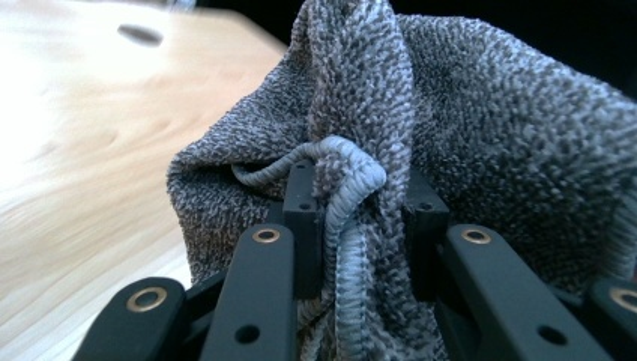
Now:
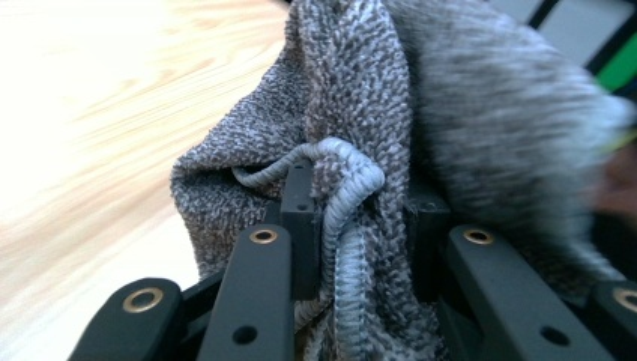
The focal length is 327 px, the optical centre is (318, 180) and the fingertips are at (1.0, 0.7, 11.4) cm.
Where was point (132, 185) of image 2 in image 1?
[135, 204]
